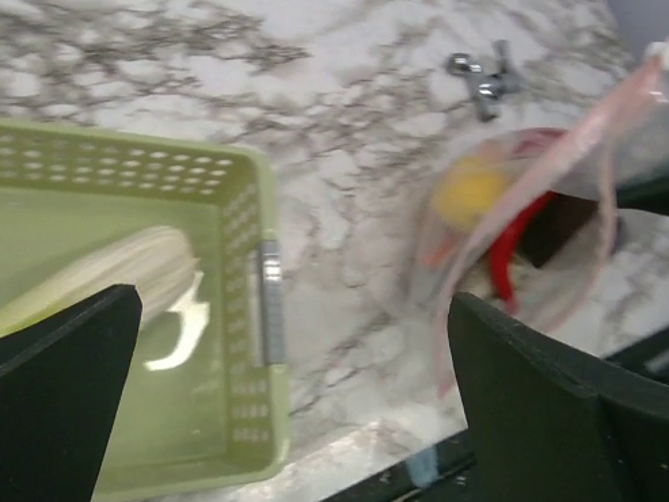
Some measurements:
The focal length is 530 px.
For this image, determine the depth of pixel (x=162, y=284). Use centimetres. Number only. 34.4
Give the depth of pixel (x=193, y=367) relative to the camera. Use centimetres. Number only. 37.9
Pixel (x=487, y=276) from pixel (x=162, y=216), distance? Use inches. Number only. 10.5
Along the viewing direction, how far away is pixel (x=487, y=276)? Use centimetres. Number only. 44.6
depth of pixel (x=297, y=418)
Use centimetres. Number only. 40.8
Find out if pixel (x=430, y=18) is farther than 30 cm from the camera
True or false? true
